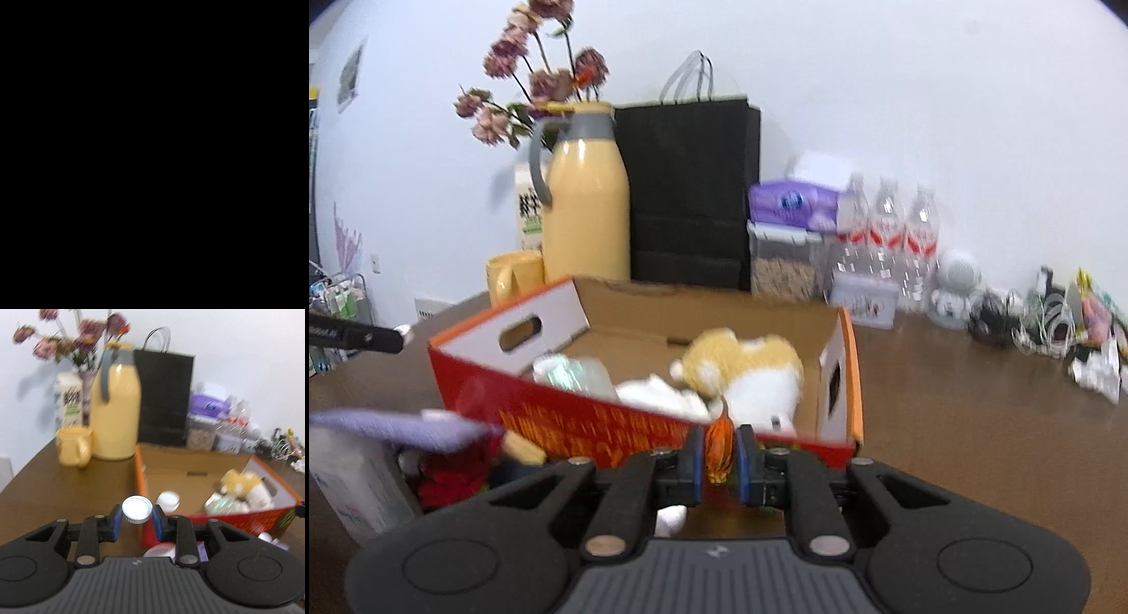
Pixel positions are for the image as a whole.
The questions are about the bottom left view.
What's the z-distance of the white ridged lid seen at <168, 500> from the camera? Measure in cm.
30.9
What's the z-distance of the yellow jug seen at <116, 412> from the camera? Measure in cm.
41.2
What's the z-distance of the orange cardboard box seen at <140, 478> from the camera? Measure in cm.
26.1
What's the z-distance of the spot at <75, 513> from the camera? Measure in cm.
26.8
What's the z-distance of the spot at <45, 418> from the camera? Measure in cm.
63.0
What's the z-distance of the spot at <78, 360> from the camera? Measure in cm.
44.9
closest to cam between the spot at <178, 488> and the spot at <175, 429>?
spot at <178, 488>
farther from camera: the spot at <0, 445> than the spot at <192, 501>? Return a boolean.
True
